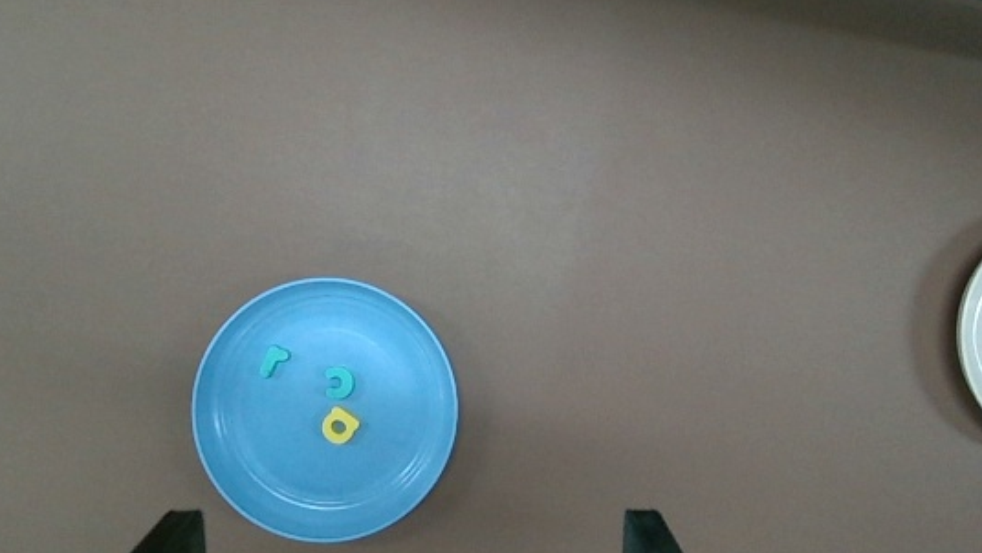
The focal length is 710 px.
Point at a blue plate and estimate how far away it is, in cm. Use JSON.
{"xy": [319, 348], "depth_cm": 55.3}
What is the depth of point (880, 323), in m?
0.57
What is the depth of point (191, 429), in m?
0.55
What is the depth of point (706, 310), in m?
0.57
